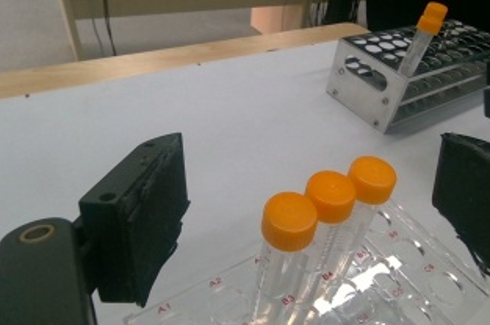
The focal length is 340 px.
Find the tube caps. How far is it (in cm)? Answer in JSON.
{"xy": [331, 196], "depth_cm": 13.5}
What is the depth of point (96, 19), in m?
1.394
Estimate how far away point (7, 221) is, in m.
0.245
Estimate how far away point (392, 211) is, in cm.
20.1
